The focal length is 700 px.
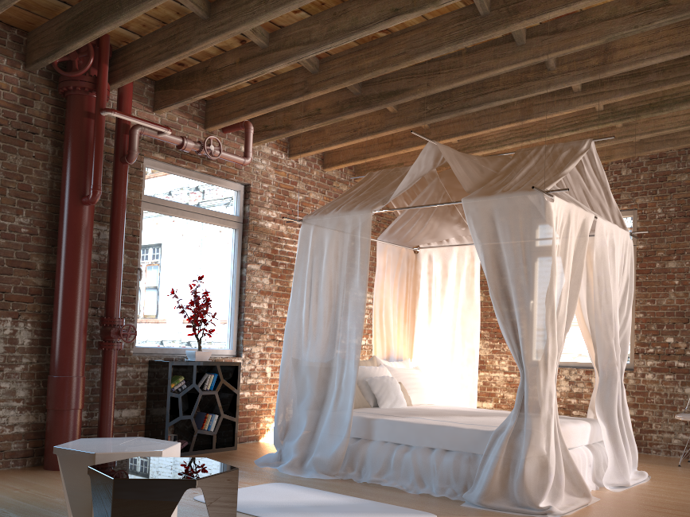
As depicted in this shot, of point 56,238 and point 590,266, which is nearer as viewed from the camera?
point 56,238

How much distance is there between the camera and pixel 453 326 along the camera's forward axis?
701 centimetres

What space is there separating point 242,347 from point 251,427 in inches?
33.1

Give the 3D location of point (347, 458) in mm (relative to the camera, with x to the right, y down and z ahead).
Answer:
(24, 1559, 5368)

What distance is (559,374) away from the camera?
317 inches

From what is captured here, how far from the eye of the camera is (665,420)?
7.23 metres

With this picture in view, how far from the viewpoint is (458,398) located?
695cm

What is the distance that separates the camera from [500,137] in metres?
7.55

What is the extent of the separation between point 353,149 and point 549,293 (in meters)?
3.95

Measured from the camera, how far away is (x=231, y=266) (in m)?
7.27

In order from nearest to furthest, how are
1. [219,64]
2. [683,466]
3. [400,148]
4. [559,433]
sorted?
[559,433] < [219,64] < [683,466] < [400,148]

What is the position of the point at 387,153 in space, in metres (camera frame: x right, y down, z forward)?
(0.46, -1.14, 7.76)

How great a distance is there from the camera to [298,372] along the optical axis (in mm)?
5815

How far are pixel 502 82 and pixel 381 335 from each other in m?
2.60

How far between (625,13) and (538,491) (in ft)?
11.0

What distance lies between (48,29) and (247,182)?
96.7 inches

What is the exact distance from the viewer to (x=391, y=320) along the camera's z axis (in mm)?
6984

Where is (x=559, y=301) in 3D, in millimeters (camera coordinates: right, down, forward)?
(1482, 300, 4811)

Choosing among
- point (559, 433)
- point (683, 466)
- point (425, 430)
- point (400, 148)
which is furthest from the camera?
point (400, 148)

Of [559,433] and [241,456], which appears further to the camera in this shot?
[241,456]

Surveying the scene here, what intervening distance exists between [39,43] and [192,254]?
7.40 ft

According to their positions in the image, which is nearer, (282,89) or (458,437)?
(458,437)

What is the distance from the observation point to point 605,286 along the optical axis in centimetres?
550
